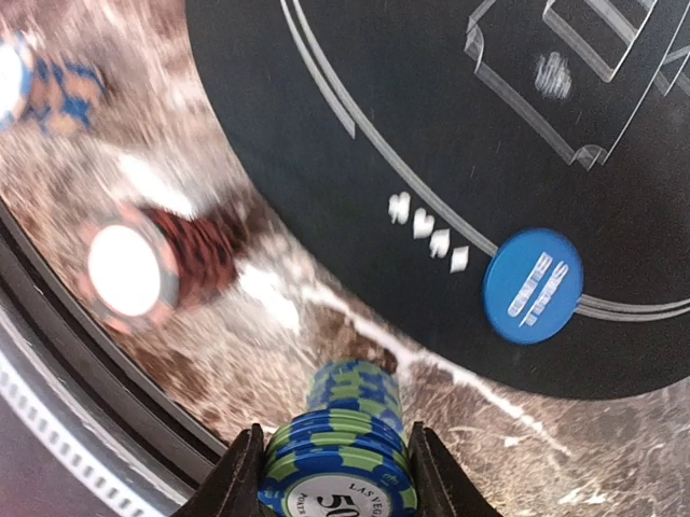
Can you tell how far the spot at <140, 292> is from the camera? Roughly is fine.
0.10 m
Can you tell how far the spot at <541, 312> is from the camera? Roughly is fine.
0.14 m
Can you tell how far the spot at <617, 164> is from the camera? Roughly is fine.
0.13 m
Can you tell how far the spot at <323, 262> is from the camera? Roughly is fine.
0.15 m
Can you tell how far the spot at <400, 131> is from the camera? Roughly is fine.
0.14 m
